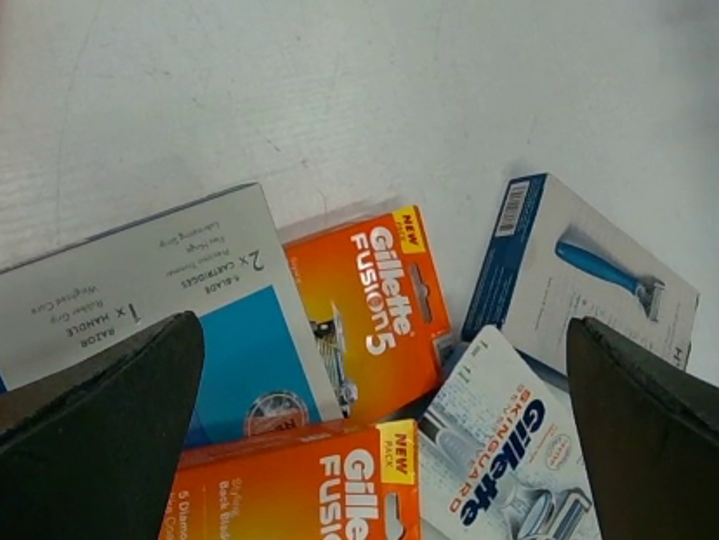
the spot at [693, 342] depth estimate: 56.1 centimetres
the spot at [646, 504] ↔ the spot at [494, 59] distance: 38.5 centimetres
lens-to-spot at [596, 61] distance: 49.9 centimetres
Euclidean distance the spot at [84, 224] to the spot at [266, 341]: 9.7 centimetres
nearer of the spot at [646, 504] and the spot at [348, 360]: the spot at [646, 504]
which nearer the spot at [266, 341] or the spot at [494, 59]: the spot at [266, 341]
